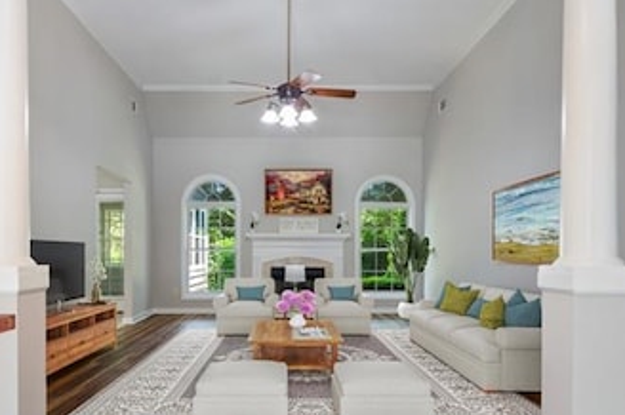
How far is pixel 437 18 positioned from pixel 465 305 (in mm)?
3208

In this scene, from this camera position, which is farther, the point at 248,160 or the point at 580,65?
the point at 248,160

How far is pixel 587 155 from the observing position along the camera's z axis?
293 cm

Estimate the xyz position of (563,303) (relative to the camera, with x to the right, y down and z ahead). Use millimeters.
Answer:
(1255, 491, 2903)

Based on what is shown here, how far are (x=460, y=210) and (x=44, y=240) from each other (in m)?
5.29

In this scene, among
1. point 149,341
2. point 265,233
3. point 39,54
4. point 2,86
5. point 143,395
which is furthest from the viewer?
point 265,233

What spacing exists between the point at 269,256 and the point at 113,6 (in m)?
5.03

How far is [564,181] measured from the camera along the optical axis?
3.02m

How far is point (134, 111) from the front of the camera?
28.8 ft

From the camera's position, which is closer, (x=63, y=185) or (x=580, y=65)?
(x=580, y=65)

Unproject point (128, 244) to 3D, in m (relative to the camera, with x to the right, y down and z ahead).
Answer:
(-2.85, 0.59, 8.69)

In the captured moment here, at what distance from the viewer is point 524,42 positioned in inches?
230

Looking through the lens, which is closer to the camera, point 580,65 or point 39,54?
point 580,65

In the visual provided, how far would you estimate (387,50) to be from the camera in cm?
764

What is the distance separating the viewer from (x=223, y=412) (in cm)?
346

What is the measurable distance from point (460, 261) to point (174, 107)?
16.9 feet

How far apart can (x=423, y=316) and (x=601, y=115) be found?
3.83 meters

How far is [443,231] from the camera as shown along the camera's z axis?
346 inches

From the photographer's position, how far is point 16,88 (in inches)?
114

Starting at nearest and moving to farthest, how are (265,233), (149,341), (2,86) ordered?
(2,86)
(149,341)
(265,233)

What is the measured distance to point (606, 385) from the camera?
2788 millimetres

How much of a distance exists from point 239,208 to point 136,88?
2.64m

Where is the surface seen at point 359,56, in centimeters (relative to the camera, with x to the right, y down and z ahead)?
(61, -200, 784)
